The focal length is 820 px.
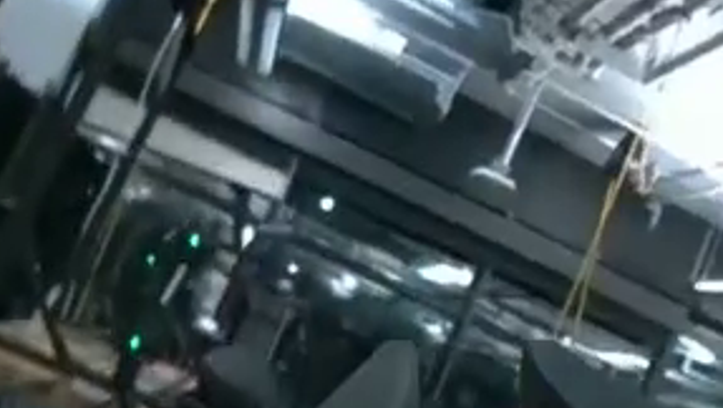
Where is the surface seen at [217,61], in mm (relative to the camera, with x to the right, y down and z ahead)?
(-770, -768, 4538)

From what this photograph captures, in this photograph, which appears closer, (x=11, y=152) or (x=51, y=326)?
(x=51, y=326)

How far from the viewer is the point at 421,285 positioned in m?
4.50

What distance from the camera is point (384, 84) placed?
14.551 feet

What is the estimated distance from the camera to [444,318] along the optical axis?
4.48 metres

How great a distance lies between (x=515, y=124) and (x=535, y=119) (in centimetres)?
11.7

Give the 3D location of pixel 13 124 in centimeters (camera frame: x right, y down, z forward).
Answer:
(-127.9, -29.0, 311.6)

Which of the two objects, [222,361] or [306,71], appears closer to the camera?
[222,361]

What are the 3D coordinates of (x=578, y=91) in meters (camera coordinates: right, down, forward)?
(1.045, -0.538, 3.912)

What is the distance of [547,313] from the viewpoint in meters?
4.53

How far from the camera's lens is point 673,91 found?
383.3 centimetres

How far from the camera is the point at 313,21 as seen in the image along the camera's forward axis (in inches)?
161.94

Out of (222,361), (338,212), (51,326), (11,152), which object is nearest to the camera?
(222,361)

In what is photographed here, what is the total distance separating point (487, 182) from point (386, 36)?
1.07 meters

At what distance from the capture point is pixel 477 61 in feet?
12.36

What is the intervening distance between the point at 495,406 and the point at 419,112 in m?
1.66

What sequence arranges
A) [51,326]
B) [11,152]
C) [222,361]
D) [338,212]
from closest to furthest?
1. [222,361]
2. [51,326]
3. [11,152]
4. [338,212]

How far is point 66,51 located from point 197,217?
1129 mm

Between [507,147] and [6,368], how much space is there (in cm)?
341.3

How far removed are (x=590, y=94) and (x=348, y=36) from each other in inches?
48.07

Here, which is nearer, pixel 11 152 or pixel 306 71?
pixel 11 152

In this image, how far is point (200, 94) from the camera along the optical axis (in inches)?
177.36

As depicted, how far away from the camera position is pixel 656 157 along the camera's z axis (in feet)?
14.80
